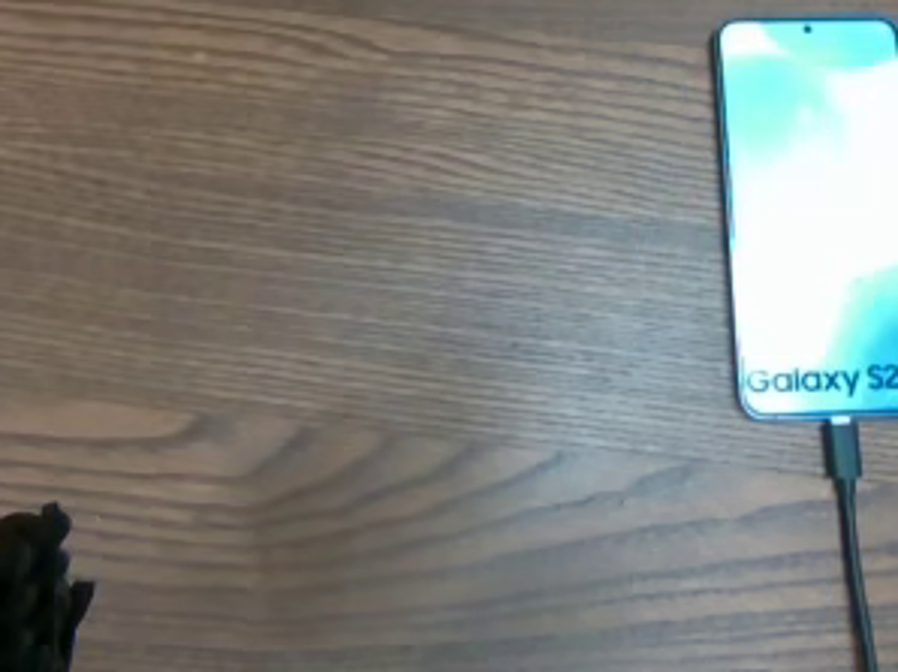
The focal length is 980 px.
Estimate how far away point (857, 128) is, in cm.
38.7
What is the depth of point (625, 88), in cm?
39.5
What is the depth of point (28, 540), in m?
0.08
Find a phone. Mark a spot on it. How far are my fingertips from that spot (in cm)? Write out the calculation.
Where the fingertips would meet: pixel (529, 572), depth ≈ 9.5 cm
Phone: pixel (833, 332), depth ≈ 36.9 cm
Ahead = object depth − fingertip depth = 36.9 − 9.5 = 27.4 cm
Right of the fingertips ≈ 11.2 cm
Down from the fingertips ≈ 0.6 cm
Straight-line distance = √(ahead² + right² + down²) = √(27.4² + 11.2² + 0.6²) = 29.6 cm
